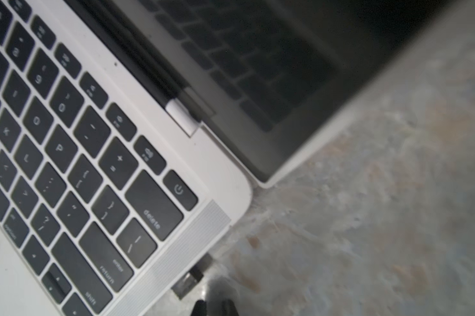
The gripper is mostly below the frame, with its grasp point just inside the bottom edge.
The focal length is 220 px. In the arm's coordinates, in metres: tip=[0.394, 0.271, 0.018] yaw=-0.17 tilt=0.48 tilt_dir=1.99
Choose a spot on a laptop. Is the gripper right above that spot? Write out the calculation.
Laptop: at (111, 118)
Going straight down, the gripper lands at: (217, 313)
Offset right in the image ≈ -0.045 m
Offset up in the image ≈ 0.080 m
Image right, in the arm's axes = (cos(yaw), sin(yaw)) = (cos(-0.17), sin(-0.17)) = (0.986, -0.169)
Image up, in the arm's axes = (-sin(yaw), cos(yaw)) = (0.169, 0.986)
Move = offset right × image right + offset up × image up = -0.045 × (0.986, -0.169) + 0.080 × (0.169, 0.986) = (-0.031, 0.086) m
Goal = tip + move = (0.394, 0.271) + (-0.031, 0.086) = (0.363, 0.357) m
Length of the move = √((-0.031)² + 0.086²) = 0.091 m
Lined up (within 0.02 m)? 0.091 ≥ 0.02, so no
